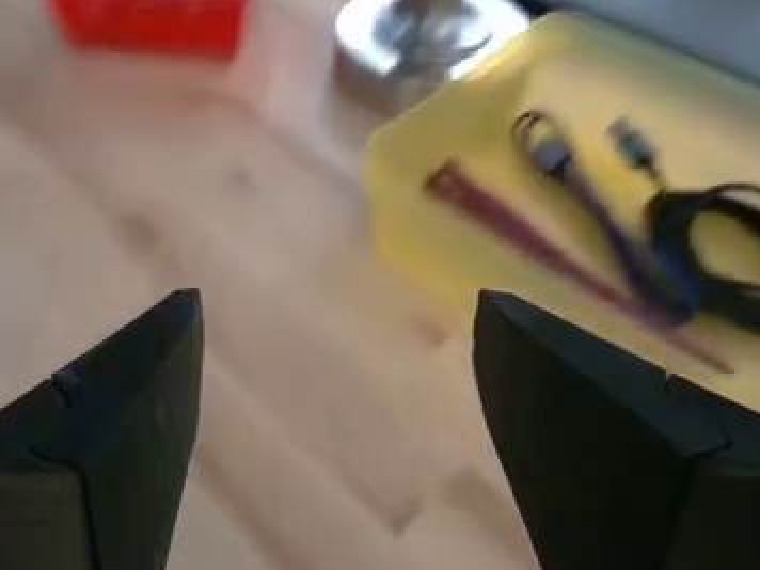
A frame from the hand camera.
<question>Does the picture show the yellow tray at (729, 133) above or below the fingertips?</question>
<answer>The yellow tray at (729, 133) appears above the fingertips in the picture.</answer>
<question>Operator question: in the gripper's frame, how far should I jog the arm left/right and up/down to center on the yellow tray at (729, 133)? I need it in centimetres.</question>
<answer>Move the gripper 24.1cm right and 3.9cm down.</answer>
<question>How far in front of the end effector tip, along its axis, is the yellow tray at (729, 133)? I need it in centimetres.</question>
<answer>Roughly 28.6cm.</answer>
